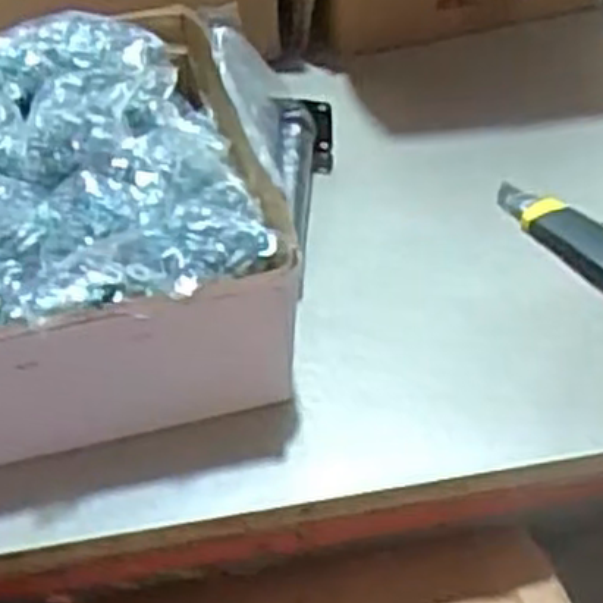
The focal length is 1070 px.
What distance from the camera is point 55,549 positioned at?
58.0 cm

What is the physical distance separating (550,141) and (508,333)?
0.624ft

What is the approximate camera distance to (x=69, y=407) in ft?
1.928

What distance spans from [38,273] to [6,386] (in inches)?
2.53

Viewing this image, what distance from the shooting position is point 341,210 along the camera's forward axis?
29.45 inches

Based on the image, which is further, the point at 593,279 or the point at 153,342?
the point at 593,279

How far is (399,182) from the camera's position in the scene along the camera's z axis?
76.9cm

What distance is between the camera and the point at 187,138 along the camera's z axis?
673 mm

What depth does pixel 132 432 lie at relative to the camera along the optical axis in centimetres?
61.6

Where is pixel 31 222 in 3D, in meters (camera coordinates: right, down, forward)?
(-0.154, -0.045, 0.604)

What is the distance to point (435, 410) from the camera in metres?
0.634

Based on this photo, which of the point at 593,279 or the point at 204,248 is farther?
the point at 593,279

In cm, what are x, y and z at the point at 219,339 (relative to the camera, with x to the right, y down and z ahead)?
(-4.4, 2.0, 57.1)

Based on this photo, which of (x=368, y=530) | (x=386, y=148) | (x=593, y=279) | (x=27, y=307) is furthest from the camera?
(x=386, y=148)

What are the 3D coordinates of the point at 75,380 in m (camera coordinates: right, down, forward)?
(-0.122, 0.043, 0.571)

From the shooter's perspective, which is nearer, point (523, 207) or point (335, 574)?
point (335, 574)

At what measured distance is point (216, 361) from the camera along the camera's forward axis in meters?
0.582

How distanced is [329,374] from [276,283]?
0.345 ft

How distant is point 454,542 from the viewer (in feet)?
2.131

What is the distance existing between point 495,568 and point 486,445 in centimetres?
8.3

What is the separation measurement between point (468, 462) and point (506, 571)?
0.273 ft

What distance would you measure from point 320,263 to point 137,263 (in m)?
0.171

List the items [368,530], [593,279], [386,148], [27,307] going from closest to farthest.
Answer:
[27,307] < [368,530] < [593,279] < [386,148]
